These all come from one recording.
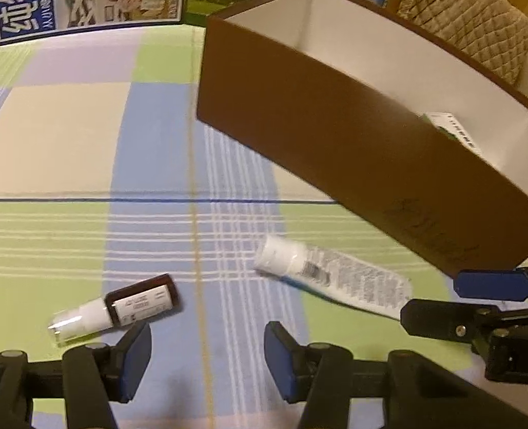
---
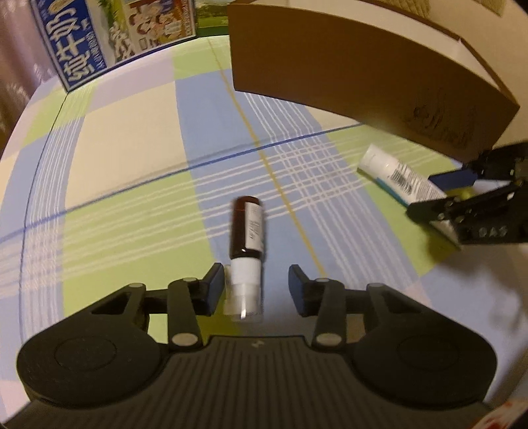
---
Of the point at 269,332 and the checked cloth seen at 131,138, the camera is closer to the point at 269,332.
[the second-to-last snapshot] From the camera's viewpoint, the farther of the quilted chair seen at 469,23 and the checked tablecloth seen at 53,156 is the quilted chair.
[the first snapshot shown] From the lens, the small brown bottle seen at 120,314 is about 8.7 inches away.
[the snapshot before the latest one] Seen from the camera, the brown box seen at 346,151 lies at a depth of 12.3 inches.
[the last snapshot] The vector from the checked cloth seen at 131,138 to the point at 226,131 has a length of 4.3 inches.
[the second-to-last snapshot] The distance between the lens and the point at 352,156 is 12.3 inches.
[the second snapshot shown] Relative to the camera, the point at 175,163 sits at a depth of 8.9 inches.
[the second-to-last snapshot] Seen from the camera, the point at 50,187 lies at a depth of 11.4 inches.
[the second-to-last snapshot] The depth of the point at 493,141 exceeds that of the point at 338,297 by 6.7 inches.
